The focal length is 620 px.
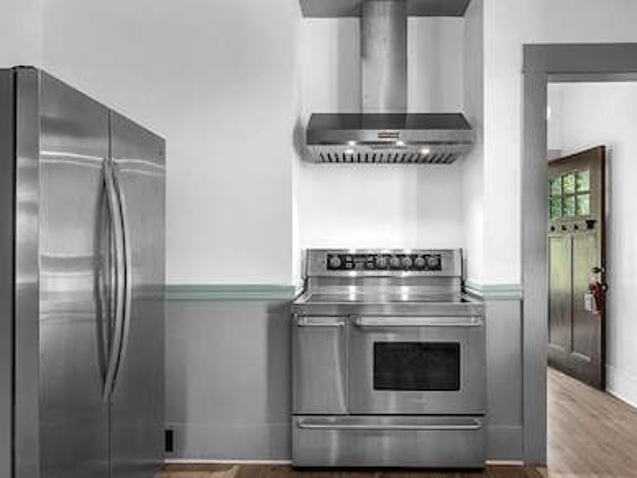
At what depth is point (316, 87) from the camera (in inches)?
160

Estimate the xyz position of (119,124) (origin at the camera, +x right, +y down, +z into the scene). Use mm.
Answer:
(-791, -456, 2540)

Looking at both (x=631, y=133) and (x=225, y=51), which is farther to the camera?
(x=631, y=133)

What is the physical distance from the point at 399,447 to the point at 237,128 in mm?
1940

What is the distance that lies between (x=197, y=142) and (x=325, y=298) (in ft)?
3.71

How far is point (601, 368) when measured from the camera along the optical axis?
15.7 feet

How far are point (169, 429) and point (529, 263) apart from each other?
7.18 ft

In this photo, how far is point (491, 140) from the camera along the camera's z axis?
134 inches

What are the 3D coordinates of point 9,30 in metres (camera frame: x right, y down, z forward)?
(-1.56, -1.05, 3.27)

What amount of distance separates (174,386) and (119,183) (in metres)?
1.45

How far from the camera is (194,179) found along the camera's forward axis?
3.53m

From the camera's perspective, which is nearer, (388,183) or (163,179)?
(163,179)

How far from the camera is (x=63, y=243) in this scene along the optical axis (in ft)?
6.80

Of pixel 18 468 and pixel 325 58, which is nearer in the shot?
pixel 18 468

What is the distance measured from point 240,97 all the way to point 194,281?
1.06 m

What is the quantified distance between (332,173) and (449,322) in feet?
4.43

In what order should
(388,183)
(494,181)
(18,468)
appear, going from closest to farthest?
(18,468) < (494,181) < (388,183)

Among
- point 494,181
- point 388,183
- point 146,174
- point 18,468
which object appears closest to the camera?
point 18,468

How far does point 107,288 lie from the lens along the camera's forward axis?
7.83ft

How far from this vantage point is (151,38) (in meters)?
3.59

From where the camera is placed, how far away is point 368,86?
3845 mm

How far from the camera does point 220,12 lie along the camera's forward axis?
11.7 feet

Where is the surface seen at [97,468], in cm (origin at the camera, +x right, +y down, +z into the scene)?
(-81, 85, 231)
